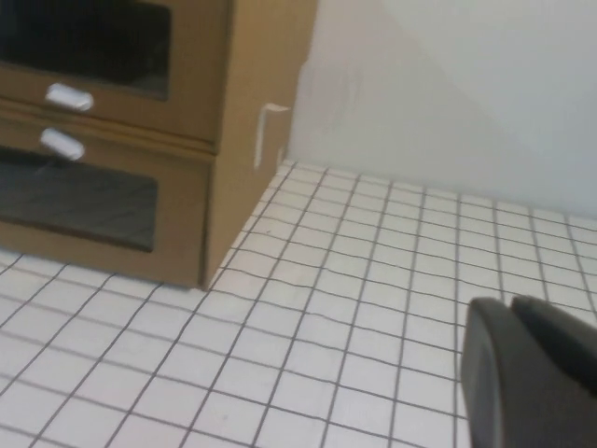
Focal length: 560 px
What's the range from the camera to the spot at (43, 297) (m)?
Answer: It's 0.514 metres away.
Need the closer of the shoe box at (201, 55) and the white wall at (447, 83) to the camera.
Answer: Looks like the shoe box.
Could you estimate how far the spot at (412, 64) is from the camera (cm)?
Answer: It's about 72.8 centimetres away.
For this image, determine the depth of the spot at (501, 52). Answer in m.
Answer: Roughly 0.698 metres from the viewpoint.
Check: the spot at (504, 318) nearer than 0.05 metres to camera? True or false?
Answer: false
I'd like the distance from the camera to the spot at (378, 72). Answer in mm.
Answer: 742 millimetres.
